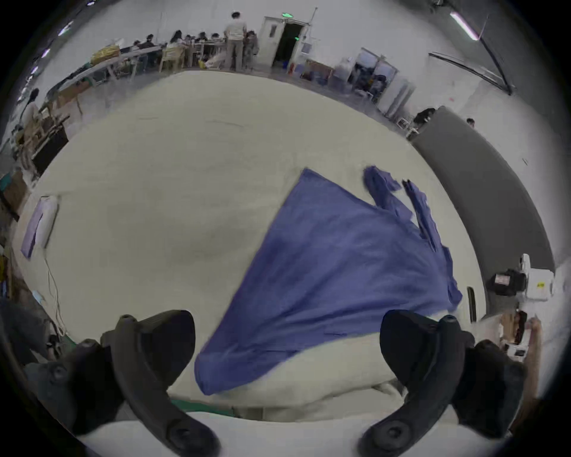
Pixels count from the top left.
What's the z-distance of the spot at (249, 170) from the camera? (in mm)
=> Depth: 339 millimeters.
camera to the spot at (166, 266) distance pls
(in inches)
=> Its depth is about 7.8 inches.
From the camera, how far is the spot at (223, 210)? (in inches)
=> Close to 10.7 inches.
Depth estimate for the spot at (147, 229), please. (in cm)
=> Approximately 21.3 centimeters.
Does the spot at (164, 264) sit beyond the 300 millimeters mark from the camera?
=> no
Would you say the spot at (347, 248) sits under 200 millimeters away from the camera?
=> no
